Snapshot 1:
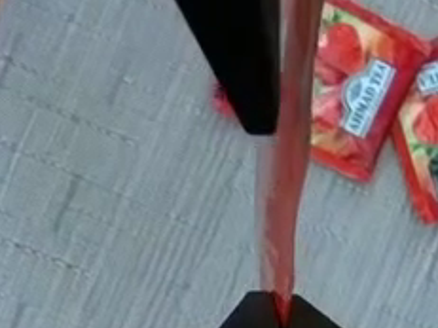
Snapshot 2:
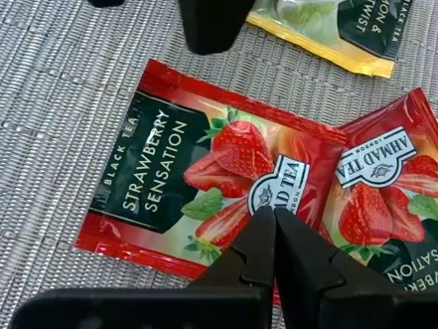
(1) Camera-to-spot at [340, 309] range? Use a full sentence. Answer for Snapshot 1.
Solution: The spot at [340, 309] appears at a camera distance of 10.5 inches.
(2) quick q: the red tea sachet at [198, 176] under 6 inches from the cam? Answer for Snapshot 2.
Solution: Yes.
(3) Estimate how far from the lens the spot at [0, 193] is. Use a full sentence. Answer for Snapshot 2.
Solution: The distance from the camera to the spot at [0, 193] is 4.1 inches.
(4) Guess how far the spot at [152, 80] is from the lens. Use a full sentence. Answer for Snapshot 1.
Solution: The spot at [152, 80] is at a depth of 10.2 inches.
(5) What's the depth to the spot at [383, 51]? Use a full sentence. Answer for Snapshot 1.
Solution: The distance between the lens and the spot at [383, 51] is 10.7 inches.
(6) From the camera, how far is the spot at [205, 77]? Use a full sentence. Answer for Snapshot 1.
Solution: In camera coordinates, the spot at [205, 77] has a depth of 10.3 inches.
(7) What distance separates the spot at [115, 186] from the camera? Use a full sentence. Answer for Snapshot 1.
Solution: The spot at [115, 186] is at a depth of 10.0 inches.
